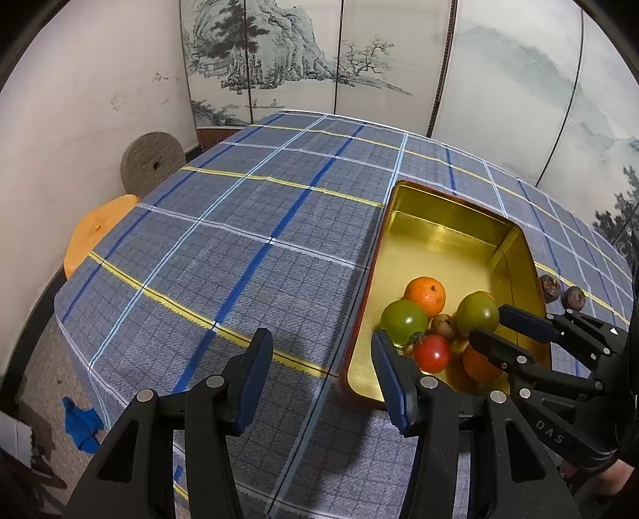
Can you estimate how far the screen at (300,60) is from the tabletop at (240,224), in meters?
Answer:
1.087 m
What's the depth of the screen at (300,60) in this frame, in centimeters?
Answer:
83.5 cm
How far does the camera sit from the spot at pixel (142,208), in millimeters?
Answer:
292 mm
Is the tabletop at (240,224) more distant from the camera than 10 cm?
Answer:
yes
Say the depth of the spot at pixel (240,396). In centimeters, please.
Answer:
7.0 cm
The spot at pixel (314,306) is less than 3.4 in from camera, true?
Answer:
no
